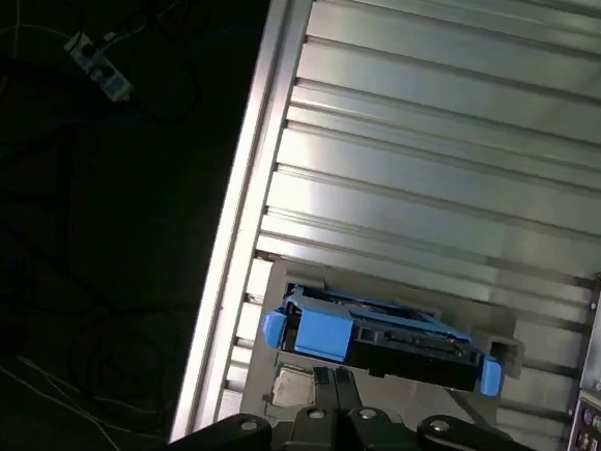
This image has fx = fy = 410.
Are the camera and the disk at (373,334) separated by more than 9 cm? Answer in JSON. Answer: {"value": true}
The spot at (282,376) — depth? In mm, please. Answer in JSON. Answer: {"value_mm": 340}
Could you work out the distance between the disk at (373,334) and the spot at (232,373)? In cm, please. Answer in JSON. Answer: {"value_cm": 19.8}
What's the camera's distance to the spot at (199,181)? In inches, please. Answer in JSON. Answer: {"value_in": 48.1}
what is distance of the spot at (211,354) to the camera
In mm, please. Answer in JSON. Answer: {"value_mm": 368}
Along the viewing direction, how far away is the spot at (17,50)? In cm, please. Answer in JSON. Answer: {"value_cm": 123.6}
